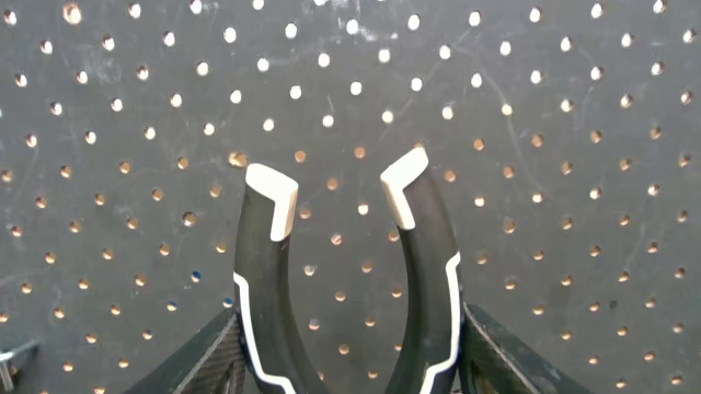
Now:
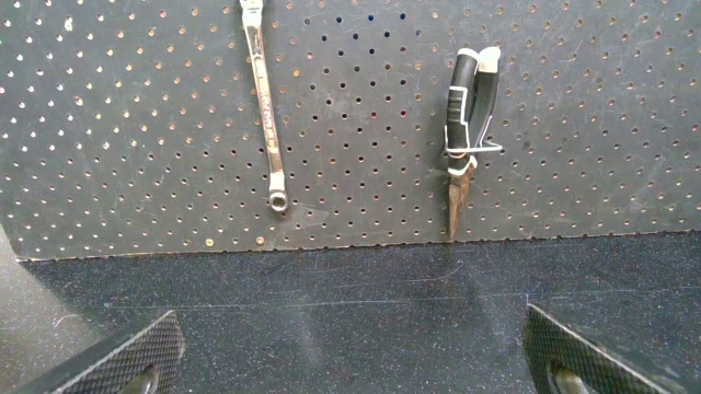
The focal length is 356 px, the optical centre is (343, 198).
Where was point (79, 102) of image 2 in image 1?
out of view
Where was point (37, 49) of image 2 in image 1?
out of view
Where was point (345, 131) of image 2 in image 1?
out of view
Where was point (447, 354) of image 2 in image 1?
out of view
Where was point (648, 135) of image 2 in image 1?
out of view
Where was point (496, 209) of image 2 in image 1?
out of view
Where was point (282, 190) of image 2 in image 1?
out of view
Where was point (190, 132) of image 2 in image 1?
out of view
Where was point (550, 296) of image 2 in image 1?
out of view
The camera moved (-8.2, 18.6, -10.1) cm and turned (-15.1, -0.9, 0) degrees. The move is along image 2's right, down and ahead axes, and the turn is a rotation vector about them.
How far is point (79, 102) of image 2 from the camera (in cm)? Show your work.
Same point in image 1: out of view, so can't triangulate
Estimated depth ≈ 31.1 cm
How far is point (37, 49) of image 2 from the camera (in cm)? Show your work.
Same point in image 1: out of view, so can't triangulate
Estimated depth ≈ 29.6 cm
